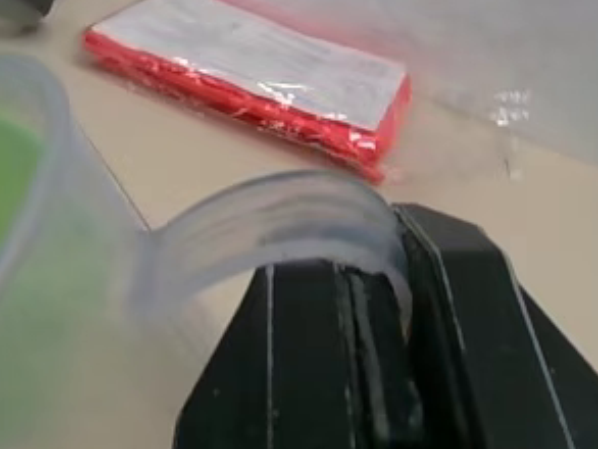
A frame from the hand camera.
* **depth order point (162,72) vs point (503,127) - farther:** point (503,127)
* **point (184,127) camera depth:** 53.4 cm
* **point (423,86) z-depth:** 69.3 cm
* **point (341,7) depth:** 67.9 cm
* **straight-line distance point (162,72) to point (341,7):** 19.8 cm
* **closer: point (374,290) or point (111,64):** point (374,290)
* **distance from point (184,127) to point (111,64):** 7.8 cm
